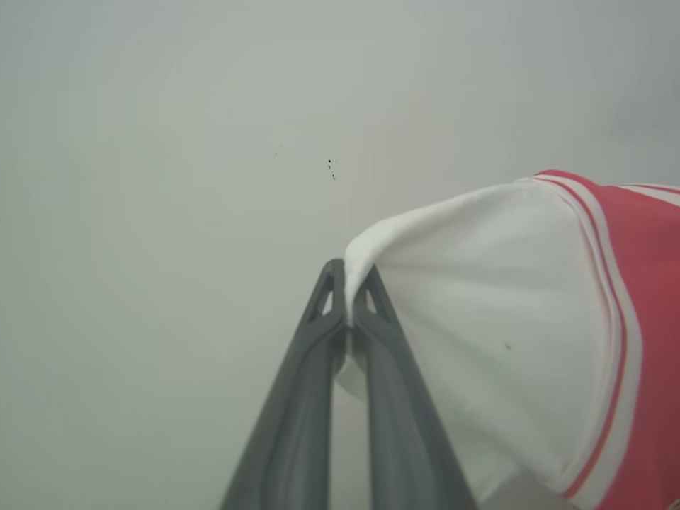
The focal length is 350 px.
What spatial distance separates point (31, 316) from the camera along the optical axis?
45.5cm

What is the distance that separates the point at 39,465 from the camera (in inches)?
18.85

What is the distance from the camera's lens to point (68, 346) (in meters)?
0.453

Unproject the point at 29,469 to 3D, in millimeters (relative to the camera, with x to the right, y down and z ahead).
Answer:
(-425, 293, 480)

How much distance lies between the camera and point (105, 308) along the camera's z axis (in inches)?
17.28

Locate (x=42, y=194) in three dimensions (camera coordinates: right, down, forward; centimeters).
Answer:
(-35.1, -7.2, 41.8)

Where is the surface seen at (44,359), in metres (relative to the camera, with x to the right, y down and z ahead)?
(-0.380, 0.135, 0.458)

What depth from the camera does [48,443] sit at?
0.475m

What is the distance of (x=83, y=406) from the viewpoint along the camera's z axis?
0.467 m

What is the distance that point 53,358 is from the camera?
1.501 ft

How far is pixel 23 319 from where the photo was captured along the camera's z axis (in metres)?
0.459

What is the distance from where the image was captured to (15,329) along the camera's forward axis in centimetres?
46.4
